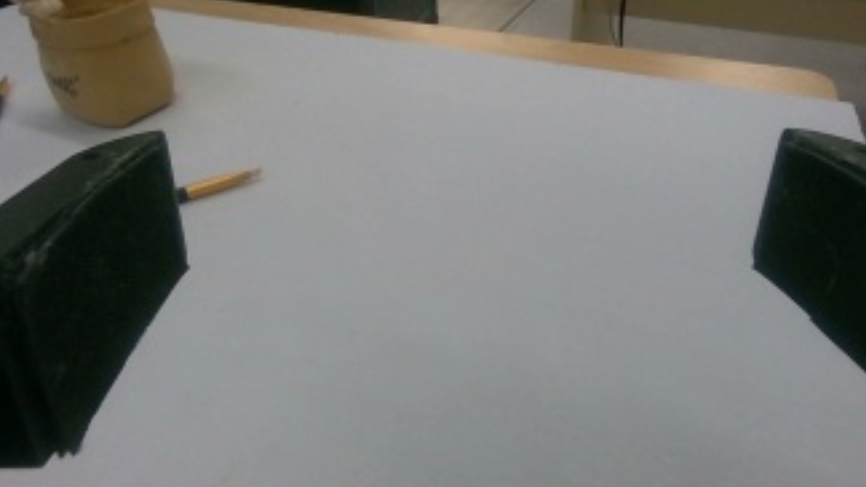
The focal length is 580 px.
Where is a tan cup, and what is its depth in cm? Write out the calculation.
Pixel: (108, 68)
Edges: (47, 75), (155, 35)
Apparent span = √((155 - 47)² + (75 - 35)²) = 115 px
Real span ≈ 7.3 cm
Distance from the camera = focal length · real span / apparent span = 580 · 7.3 / 115 = 36.8 cm
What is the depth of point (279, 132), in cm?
38.2
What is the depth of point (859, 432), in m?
0.188
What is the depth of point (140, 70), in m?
0.386
